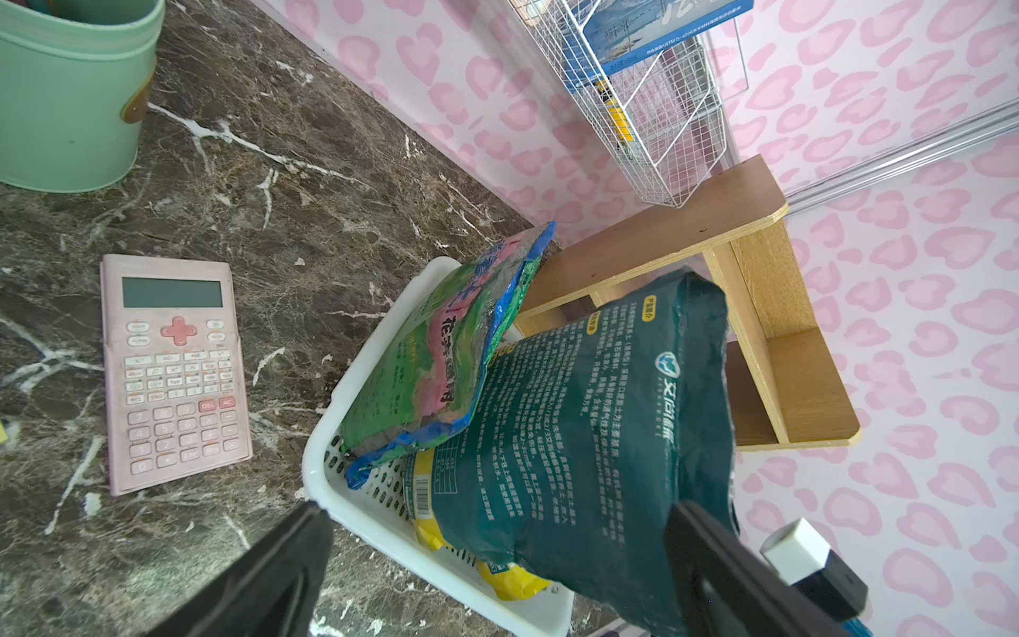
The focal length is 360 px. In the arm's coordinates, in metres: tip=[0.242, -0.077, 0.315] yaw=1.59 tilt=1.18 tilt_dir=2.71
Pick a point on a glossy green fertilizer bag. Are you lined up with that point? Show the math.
Glossy green fertilizer bag: at (596, 439)
Going straight down, the gripper lands at: (213, 528)
Error right in the image ~ 0.101 m
Error up in the image ~ 0.038 m
Image right, in the arm's axes = (cos(yaw), sin(yaw)) = (cos(1.59), sin(1.59)) = (-0.019, 1.000)
Image up, in the arm's axes = (-sin(yaw), cos(yaw)) = (-1.000, -0.019)
Move = error right * image right + error up * image up = 0.101 * (-0.019, 1.000) + 0.038 * (-1.000, -0.019) = (-0.040, 0.100) m
Target = tip + move = (0.242, -0.077) + (-0.040, 0.100) = (0.202, 0.023) m
Distance to move = sqrt((-0.040)**2 + 0.100**2) = 0.108 m
Lined up (within 0.02 m)? 0.108 >= 0.02, so no
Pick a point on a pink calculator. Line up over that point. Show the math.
Pink calculator: at (178, 432)
Going straight down, the gripper lands at: (213, 528)
Error right in the image ~ -0.045 m
Error up in the image ~ 0.058 m
Image right, in the arm's axes = (cos(yaw), sin(yaw)) = (cos(1.59), sin(1.59)) = (-0.019, 1.000)
Image up, in the arm's axes = (-sin(yaw), cos(yaw)) = (-1.000, -0.019)
Move = error right * image right + error up * image up = -0.045 * (-0.019, 1.000) + 0.058 * (-1.000, -0.019) = (-0.057, -0.046) m
Target = tip + move = (0.242, -0.077) + (-0.057, -0.046) = (0.185, -0.123) m
Distance to move = sqrt((-0.057)**2 + (-0.046)**2) = 0.073 m
Lined up before the move (within 0.02 m)? 0.073 >= 0.02, so no
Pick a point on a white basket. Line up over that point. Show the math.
White basket: at (550, 609)
Going straight down, the gripper lands at: (213, 528)
Error right in the image ~ 0.297 m
Error up in the image ~ -0.068 m
Image right, in the arm's axes = (cos(yaw), sin(yaw)) = (cos(1.59), sin(1.59)) = (-0.019, 1.000)
Image up, in the arm's axes = (-sin(yaw), cos(yaw)) = (-1.000, -0.019)
Move = error right * image right + error up * image up = 0.297 * (-0.019, 1.000) + (-0.068) * (-1.000, -0.019) = (0.062, 0.298) m
Target = tip + move = (0.242, -0.077) + (0.062, 0.298) = (0.304, 0.221) m
Distance to move = sqrt(0.062**2 + 0.298**2) = 0.304 m
Lined up before the move (within 0.02 m)? 0.304 >= 0.02, so no
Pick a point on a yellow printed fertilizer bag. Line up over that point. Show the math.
Yellow printed fertilizer bag: at (515, 585)
Going straight down, the gripper lands at: (213, 528)
Error right in the image ~ 0.234 m
Error up in the image ~ -0.044 m
Image right, in the arm's axes = (cos(yaw), sin(yaw)) = (cos(1.59), sin(1.59)) = (-0.019, 1.000)
Image up, in the arm's axes = (-sin(yaw), cos(yaw)) = (-1.000, -0.019)
Move = error right * image right + error up * image up = 0.234 * (-0.019, 1.000) + (-0.044) * (-1.000, -0.019) = (0.040, 0.235) m
Target = tip + move = (0.242, -0.077) + (0.040, 0.235) = (0.282, 0.158) m
Distance to move = sqrt(0.040**2 + 0.235**2) = 0.238 m
Lined up before the move (within 0.02 m)? 0.238 >= 0.02, so no
